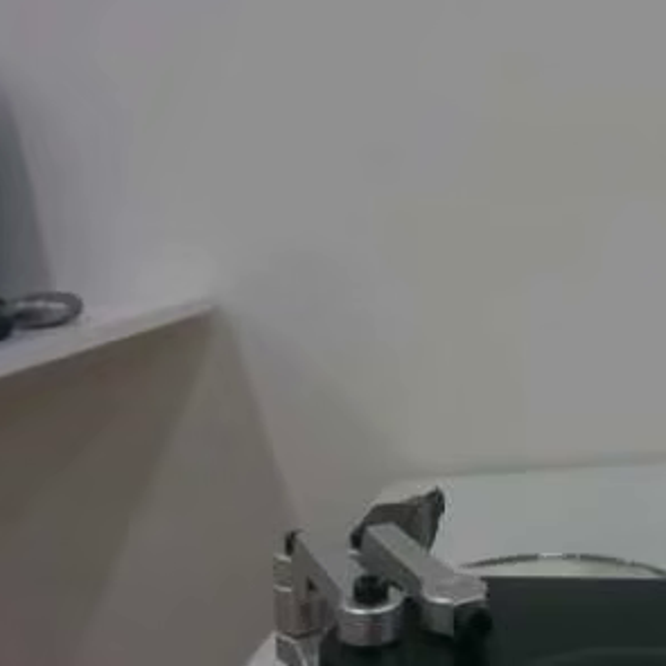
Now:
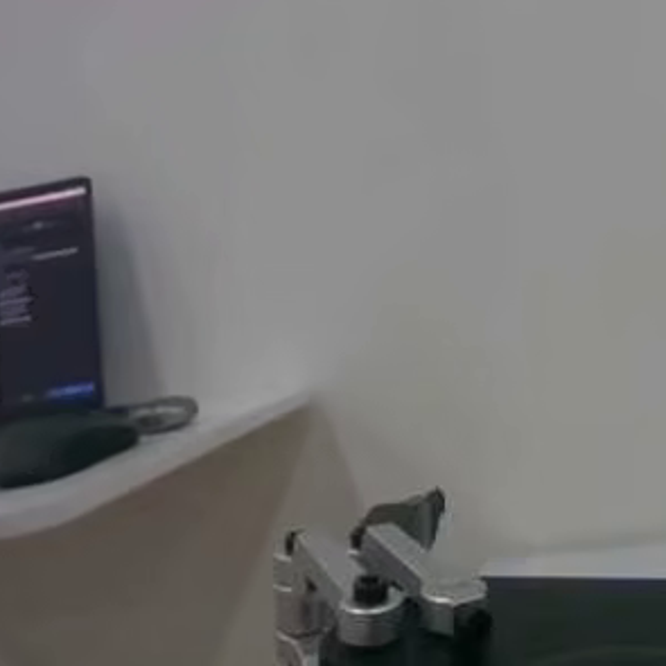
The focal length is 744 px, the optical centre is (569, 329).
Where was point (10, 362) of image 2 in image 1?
out of view
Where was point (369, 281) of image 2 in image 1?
[277, 187]
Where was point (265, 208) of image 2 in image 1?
[168, 104]
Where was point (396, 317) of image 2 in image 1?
[304, 227]
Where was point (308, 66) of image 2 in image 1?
out of view
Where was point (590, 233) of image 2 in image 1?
[507, 152]
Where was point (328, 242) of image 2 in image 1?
[235, 144]
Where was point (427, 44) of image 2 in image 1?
out of view
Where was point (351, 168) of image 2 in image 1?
[261, 66]
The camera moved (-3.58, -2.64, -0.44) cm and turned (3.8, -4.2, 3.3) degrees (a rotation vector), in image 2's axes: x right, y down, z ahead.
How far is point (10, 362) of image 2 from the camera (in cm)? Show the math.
Match in image 1: out of view, so can't triangulate
Depth: about 79.9 cm
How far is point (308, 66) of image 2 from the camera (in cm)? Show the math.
Match in image 1: out of view, so can't triangulate
Depth: about 76.2 cm
